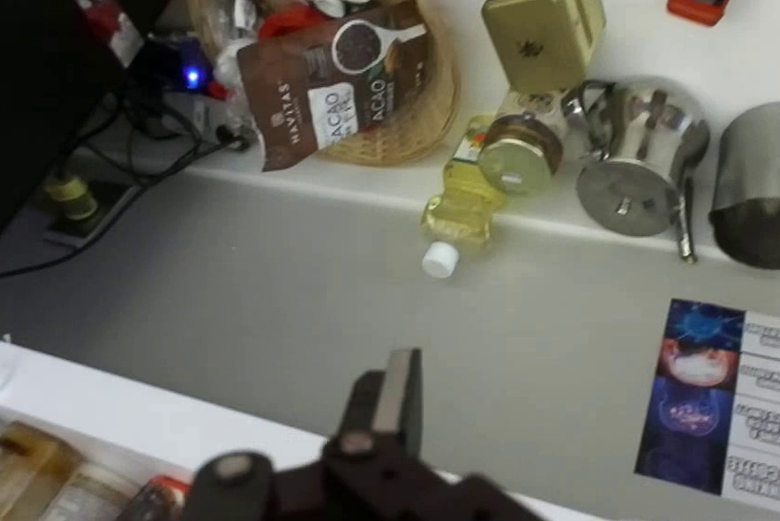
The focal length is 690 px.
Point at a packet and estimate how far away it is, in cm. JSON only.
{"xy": [329, 76], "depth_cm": 64.0}
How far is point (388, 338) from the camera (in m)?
0.705
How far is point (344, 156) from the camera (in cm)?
85.9
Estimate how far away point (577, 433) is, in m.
0.606
